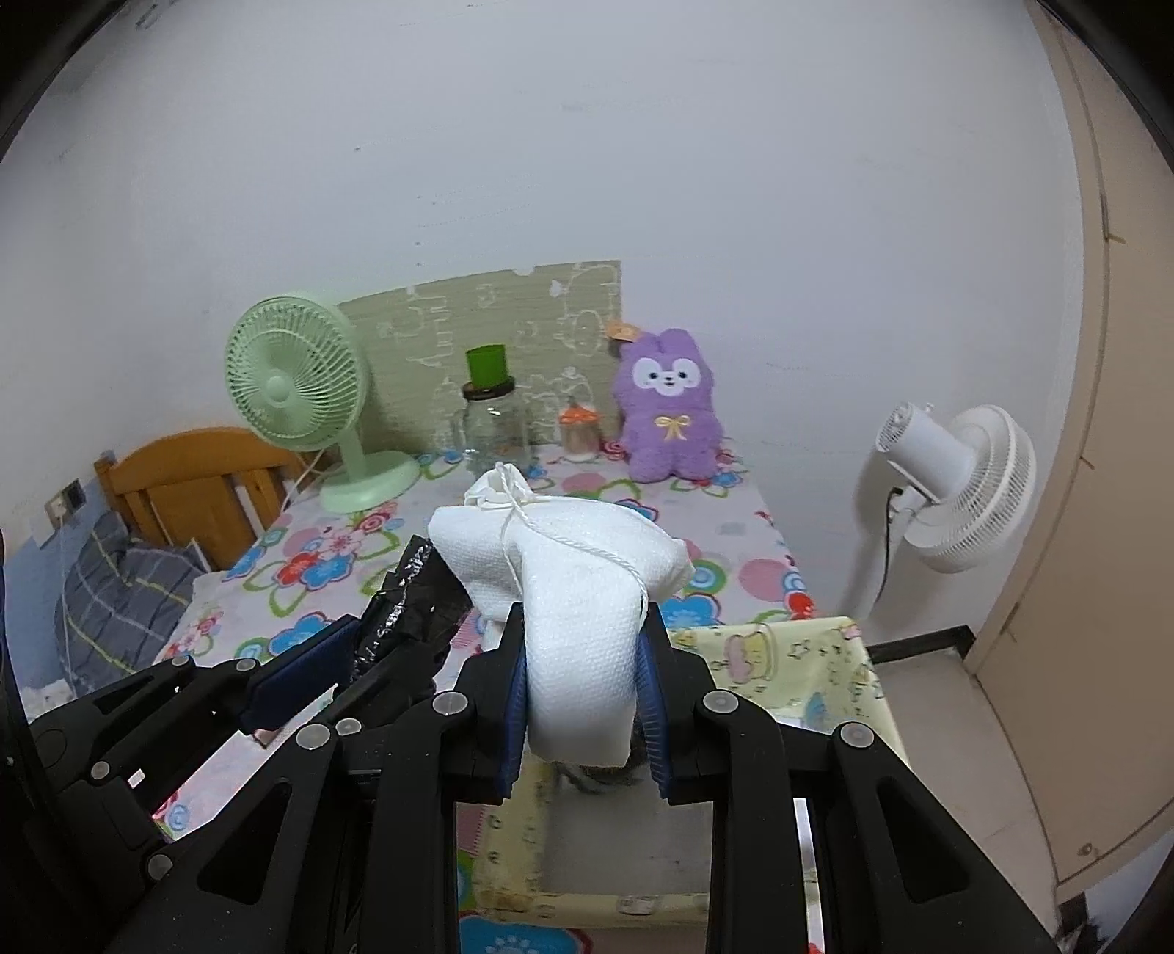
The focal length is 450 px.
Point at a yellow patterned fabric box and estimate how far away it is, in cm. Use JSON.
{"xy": [793, 660], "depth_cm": 23.8}
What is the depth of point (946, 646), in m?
0.992
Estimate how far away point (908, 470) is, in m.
0.545
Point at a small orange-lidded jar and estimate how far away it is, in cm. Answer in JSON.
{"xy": [579, 430], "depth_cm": 61.9}
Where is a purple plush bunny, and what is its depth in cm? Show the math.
Position in the image: (668, 404)
Edge pixels: (621, 416), (712, 400)
Apparent span = √((712 - 621)² + (416 - 400)²) = 92 px
True span ≈ 12.4 cm
Distance = focal length · true span / apparent span = 450 · 12.4 / 92 = 60.7 cm
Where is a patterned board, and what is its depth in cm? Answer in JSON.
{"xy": [499, 323], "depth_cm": 62.7}
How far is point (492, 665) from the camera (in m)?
0.091
